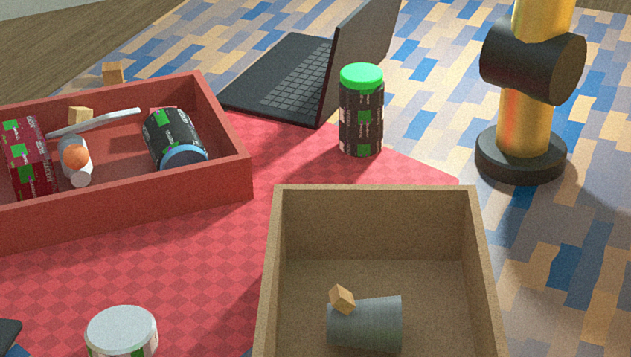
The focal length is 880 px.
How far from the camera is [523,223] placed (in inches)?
49.68

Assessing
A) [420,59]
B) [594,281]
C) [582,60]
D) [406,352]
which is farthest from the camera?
[420,59]

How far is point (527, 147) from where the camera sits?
1.329 meters

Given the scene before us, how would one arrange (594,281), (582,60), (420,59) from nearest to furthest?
(594,281) → (582,60) → (420,59)

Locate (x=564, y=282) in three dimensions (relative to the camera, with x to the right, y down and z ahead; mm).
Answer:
(327, 136, 1156)

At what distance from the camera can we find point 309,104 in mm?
1532

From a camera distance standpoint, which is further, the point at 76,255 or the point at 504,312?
the point at 76,255

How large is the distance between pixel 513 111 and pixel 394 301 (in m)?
0.419

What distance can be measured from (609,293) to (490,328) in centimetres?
28.1

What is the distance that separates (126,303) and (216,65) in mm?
671

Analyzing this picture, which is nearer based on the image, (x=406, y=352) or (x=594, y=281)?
(x=406, y=352)

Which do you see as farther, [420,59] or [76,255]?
[420,59]

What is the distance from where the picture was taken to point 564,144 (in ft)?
4.489

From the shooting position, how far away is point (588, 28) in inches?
70.63

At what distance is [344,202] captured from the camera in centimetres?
114.4

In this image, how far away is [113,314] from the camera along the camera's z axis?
1070 millimetres

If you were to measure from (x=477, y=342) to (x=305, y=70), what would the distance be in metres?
0.752

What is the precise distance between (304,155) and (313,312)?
371 mm

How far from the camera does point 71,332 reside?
1096mm

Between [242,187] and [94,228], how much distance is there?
0.221m

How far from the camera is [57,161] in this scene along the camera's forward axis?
1414 mm

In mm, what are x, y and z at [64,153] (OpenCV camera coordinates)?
(-373, -37, 1307)

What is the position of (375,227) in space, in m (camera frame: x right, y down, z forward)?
(0.079, 0.064, 1.164)
